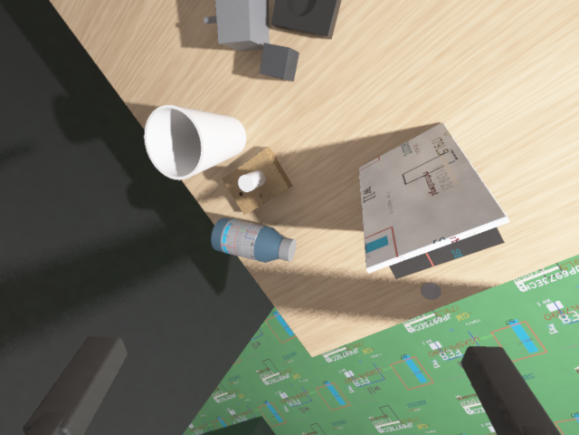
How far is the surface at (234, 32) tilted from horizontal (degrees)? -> 0
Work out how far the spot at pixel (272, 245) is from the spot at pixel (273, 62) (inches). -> 8.4
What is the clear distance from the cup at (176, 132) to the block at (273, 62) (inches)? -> 2.6
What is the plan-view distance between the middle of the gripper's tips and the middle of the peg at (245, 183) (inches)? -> 6.2
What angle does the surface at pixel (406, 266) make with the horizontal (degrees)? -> 0
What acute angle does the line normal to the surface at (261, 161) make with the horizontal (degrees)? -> 90
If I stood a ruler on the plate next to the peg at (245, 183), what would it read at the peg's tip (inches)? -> 1.3
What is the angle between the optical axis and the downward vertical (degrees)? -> 28
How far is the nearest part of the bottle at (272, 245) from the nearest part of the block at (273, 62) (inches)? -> 7.1
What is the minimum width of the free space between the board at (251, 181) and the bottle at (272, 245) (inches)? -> 0.3
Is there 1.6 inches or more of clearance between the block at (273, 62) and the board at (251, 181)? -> Yes.
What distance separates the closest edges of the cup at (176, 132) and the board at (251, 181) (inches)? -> 0.6
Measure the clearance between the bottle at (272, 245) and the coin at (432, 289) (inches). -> 6.5
